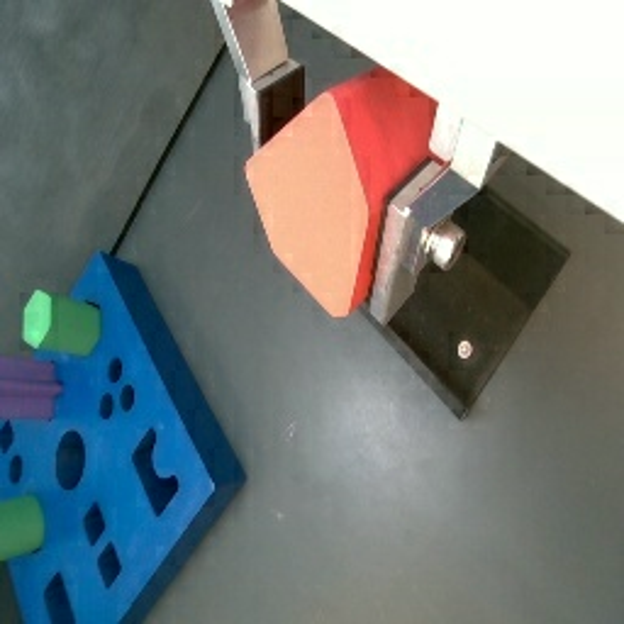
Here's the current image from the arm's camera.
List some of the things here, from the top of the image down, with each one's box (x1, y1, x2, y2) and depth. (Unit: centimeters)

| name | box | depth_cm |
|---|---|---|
| blue peg board | [0, 254, 244, 624] | 33.6 |
| green peg | [22, 290, 100, 356] | 33.1 |

